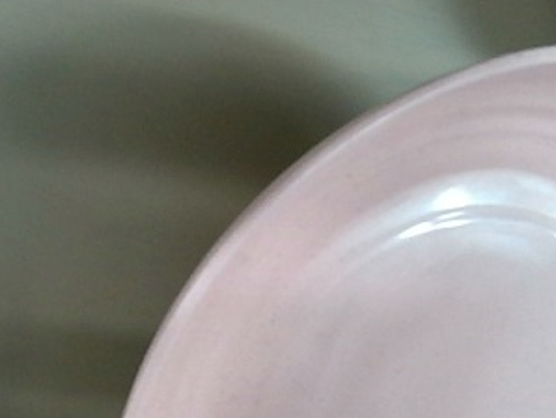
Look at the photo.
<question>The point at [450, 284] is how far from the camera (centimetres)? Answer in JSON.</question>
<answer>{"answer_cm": 17.8}</answer>
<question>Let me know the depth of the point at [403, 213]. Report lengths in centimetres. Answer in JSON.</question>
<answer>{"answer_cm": 16.7}</answer>
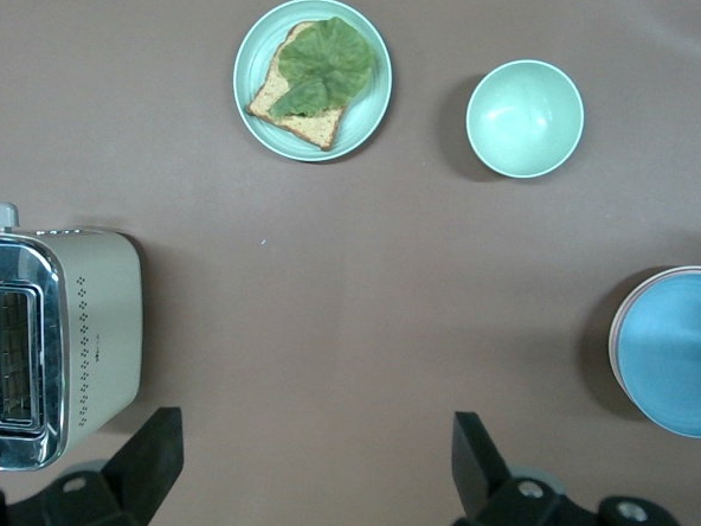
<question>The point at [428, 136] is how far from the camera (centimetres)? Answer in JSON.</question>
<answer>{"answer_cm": 59.0}</answer>
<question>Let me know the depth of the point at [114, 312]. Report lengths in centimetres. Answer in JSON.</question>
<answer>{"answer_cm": 54.2}</answer>
